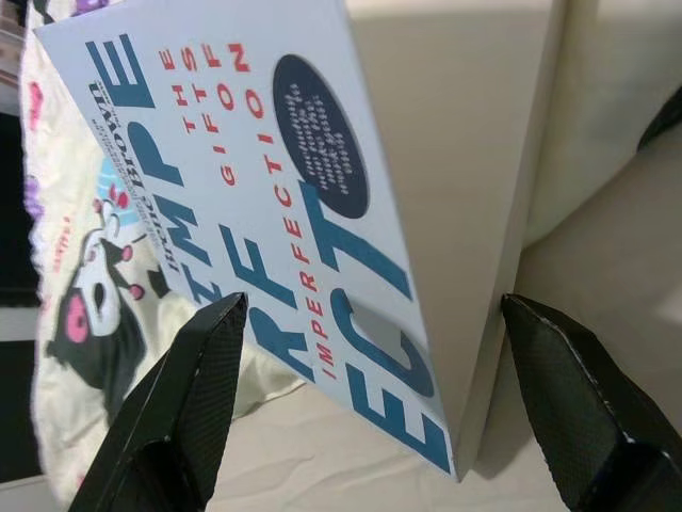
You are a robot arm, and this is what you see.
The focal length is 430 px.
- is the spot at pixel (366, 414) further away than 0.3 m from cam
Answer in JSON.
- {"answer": false}
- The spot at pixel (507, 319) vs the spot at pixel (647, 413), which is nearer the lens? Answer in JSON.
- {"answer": "spot at pixel (647, 413)"}
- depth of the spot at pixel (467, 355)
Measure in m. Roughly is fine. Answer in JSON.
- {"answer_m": 0.10}
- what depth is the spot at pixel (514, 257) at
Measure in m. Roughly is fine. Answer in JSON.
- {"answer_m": 0.10}
